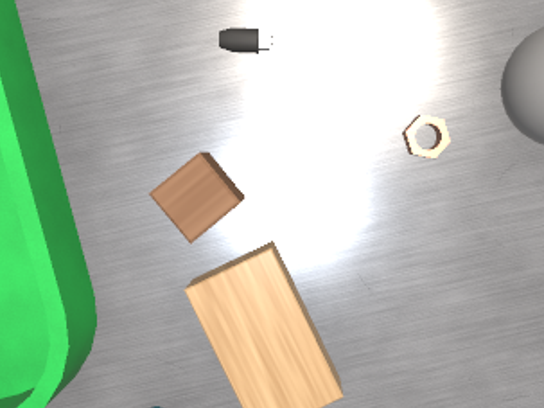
[INFO] distance from camera to the block at 264,338 (m): 0.258
[INFO] lens-to-pixel 166,198 distance (m): 0.248
[INFO] pixel 74,313 distance from lens (m): 0.259
[INFO] straight-line distance pixel 279,340 to the cube at 198,196 (m): 0.076
[INFO] depth at the nut at 438,132 (m): 0.261
[INFO] dist the nut at 438,132 to the block at 264,338 (m): 0.128
[INFO] estimated 3D distance, pixel 166,198 to pixel 462,193 (m): 0.144
